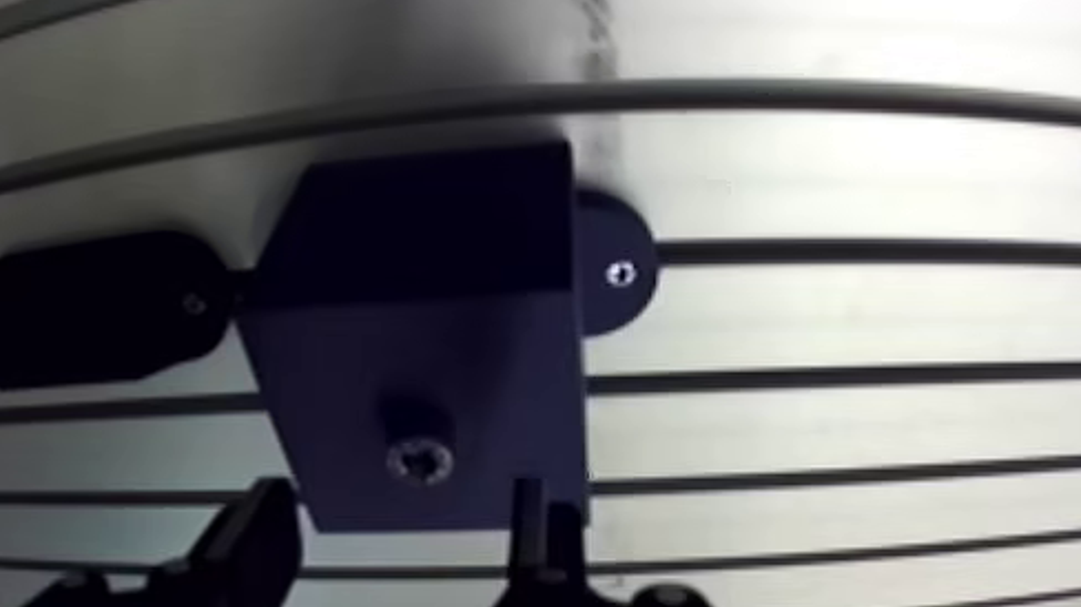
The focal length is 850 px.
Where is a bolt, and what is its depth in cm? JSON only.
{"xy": [419, 457], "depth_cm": 19.8}
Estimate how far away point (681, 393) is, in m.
0.281
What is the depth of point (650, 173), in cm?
22.5
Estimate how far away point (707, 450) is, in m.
0.299
